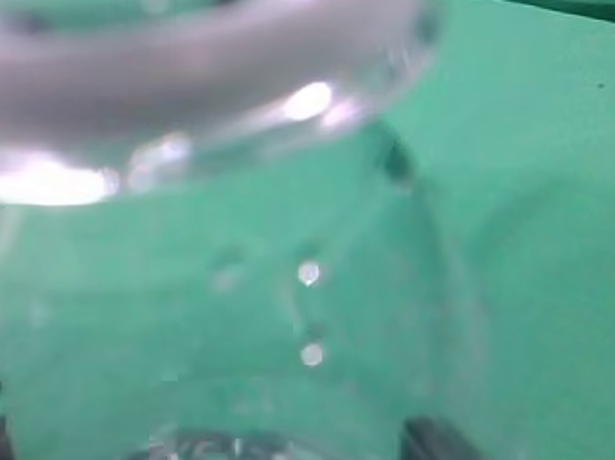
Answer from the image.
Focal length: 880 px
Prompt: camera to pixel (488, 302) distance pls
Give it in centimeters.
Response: around 29.4 cm

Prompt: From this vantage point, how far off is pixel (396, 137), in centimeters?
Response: around 37.9 cm

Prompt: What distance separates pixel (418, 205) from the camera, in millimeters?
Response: around 336 mm

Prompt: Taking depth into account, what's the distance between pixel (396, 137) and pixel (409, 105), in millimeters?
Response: around 38 mm

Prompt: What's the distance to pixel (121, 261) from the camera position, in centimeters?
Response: around 30.3 cm

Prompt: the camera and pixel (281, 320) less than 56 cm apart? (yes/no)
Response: yes

